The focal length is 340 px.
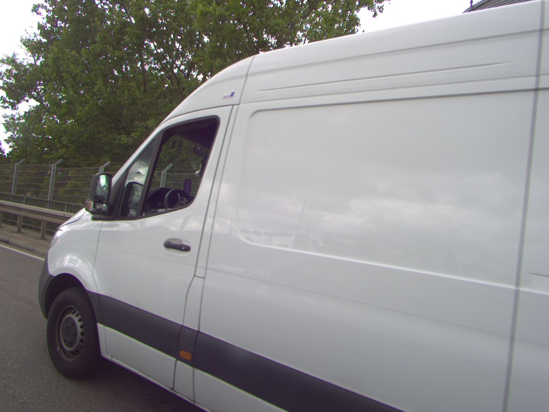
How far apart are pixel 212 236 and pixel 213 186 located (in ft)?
3.09

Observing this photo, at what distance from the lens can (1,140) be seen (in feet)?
62.7

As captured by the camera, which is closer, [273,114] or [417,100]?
[417,100]

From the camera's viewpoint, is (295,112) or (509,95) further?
(295,112)

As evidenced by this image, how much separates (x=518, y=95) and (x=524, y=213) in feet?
1.55

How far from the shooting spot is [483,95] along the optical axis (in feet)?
4.69

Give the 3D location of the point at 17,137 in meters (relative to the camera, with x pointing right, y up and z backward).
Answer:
(-12.48, 3.18, -16.23)

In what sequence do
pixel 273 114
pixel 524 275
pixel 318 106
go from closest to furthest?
pixel 524 275
pixel 318 106
pixel 273 114

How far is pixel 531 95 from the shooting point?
1440 millimetres

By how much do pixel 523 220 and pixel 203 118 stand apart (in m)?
1.88

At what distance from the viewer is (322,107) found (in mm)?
1907

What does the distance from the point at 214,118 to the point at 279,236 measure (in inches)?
38.8

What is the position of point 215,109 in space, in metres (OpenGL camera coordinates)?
(-0.39, 0.62, -2.27)

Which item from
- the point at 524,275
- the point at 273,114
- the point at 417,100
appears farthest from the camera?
the point at 273,114

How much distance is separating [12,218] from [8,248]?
4243 mm

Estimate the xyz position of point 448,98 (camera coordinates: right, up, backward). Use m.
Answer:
(0.74, 0.44, -1.48)

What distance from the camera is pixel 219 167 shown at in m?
3.18

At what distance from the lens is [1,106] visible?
17.1 meters

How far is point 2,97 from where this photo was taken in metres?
18.9

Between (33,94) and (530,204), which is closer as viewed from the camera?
(530,204)

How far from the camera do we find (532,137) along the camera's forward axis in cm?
132

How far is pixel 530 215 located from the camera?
134cm

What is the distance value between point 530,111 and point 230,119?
5.06ft
